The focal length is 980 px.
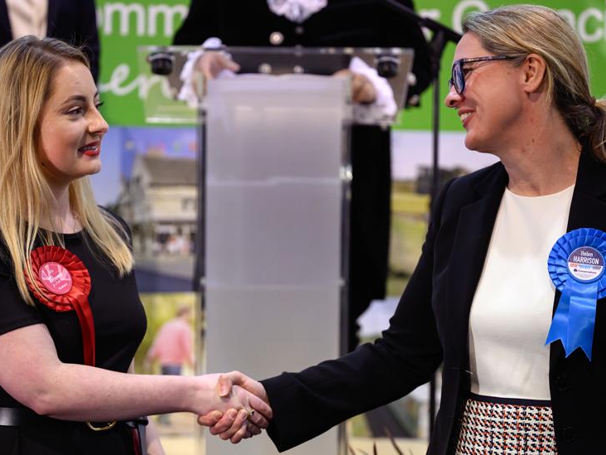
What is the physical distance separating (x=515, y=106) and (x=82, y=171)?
0.93 m

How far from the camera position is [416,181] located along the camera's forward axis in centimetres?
486

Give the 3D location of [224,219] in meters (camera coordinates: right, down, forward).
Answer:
(-0.23, -0.02, 2.84)

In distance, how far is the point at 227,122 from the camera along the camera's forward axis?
281 centimetres

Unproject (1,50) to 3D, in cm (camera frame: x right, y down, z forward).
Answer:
(-65, -38, 209)

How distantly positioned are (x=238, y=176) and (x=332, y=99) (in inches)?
13.9

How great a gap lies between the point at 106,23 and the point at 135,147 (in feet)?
1.98

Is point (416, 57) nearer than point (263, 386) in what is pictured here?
No

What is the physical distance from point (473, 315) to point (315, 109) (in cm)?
100

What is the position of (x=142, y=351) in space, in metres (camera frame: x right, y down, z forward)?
(-0.79, 0.61, 4.79)

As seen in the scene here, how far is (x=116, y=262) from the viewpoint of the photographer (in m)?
2.14

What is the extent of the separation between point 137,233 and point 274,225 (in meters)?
2.12

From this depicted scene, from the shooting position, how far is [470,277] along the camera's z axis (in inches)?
79.9

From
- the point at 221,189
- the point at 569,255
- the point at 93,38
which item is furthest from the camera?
the point at 93,38

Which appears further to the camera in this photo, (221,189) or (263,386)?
(221,189)

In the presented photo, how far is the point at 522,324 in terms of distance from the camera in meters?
1.96

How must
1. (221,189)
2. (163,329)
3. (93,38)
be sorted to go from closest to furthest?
(221,189) → (93,38) → (163,329)

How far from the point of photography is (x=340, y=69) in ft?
9.70

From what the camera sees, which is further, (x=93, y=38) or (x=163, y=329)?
(x=163, y=329)

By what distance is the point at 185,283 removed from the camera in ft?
15.9

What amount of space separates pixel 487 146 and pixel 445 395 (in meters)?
0.54

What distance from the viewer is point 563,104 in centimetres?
204

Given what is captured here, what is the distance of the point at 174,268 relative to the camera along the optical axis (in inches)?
190
